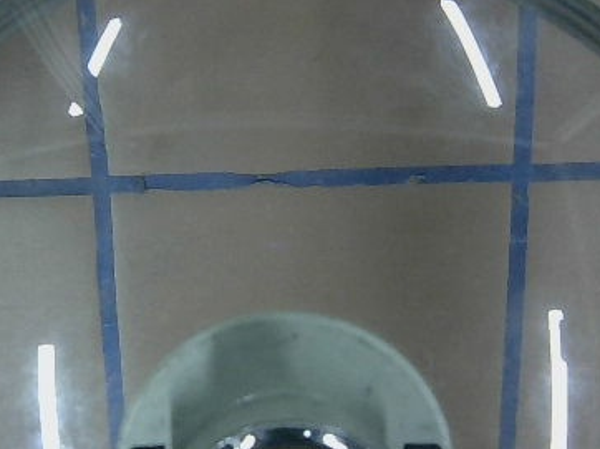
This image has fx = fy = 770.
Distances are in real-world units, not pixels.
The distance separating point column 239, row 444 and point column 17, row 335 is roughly 0.342 m.
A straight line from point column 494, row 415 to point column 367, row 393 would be 0.343 m long.
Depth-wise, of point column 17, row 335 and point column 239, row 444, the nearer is point column 239, row 444.
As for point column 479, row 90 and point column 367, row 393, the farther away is point column 479, row 90.
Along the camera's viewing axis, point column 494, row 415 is 0.479 m out.
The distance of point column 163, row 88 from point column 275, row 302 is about 0.140 m.
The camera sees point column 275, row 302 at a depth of 0.454 m.
